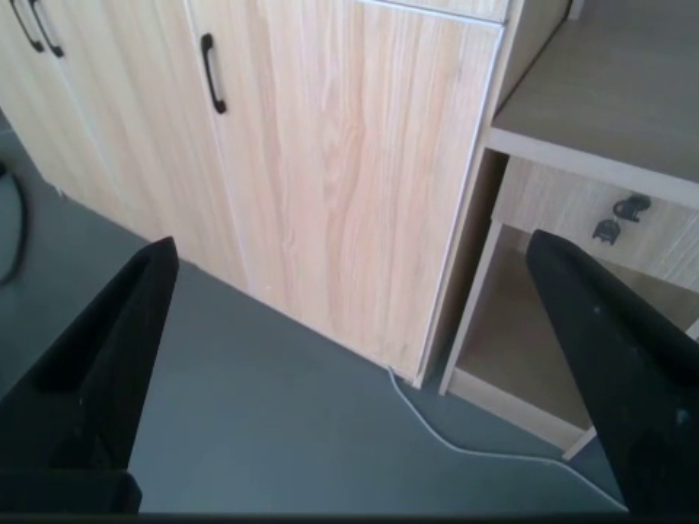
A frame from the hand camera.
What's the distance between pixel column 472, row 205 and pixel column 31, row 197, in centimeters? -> around 128.0 centimeters
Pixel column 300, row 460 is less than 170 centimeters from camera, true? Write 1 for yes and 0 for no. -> 1
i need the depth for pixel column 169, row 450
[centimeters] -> around 92.7 centimeters
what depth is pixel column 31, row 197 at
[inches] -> around 51.9 inches
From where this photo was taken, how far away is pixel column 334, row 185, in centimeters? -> around 73.3 centimeters
